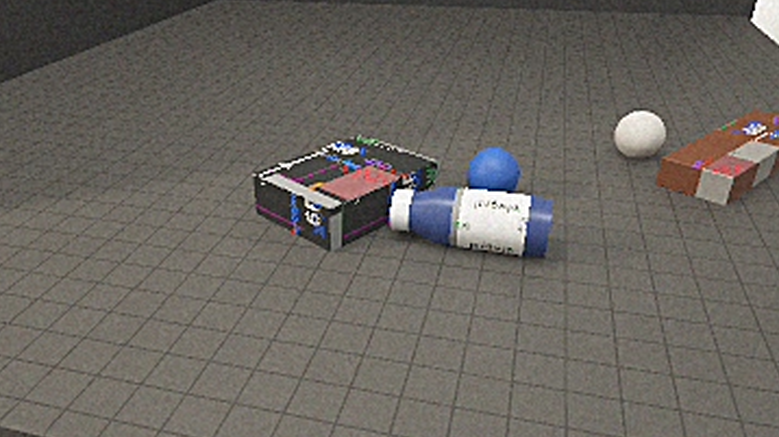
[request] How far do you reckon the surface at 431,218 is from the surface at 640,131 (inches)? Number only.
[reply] 10
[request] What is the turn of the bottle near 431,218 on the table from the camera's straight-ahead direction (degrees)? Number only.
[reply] 76
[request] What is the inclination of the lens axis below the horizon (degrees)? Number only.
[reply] 27
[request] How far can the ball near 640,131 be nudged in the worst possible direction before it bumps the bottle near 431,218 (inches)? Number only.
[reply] 7
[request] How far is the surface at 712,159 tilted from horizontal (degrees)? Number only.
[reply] 1
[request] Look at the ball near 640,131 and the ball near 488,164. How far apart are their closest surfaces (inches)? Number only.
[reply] 5
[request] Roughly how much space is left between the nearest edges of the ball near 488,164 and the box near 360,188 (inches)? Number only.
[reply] 1
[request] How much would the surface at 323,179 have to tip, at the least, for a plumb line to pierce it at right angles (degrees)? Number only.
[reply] 0
